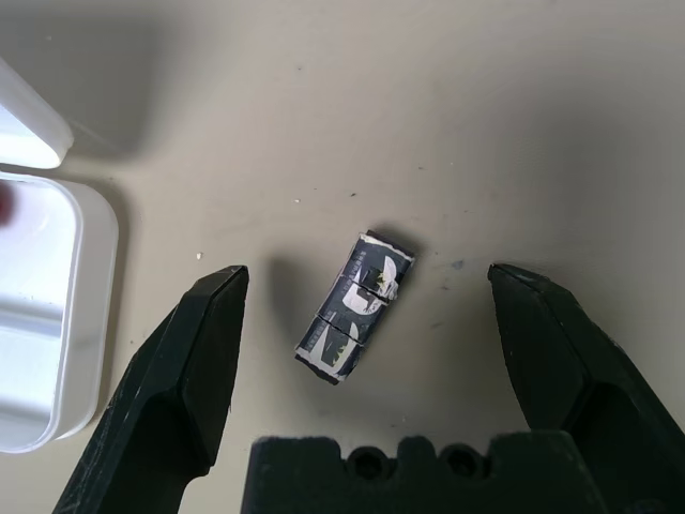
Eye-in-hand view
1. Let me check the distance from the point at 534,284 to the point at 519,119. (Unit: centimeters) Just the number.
5.1
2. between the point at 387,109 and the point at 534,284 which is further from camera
point at 387,109
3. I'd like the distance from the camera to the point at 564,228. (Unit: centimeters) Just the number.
11.9
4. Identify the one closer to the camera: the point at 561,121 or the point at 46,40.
point at 561,121
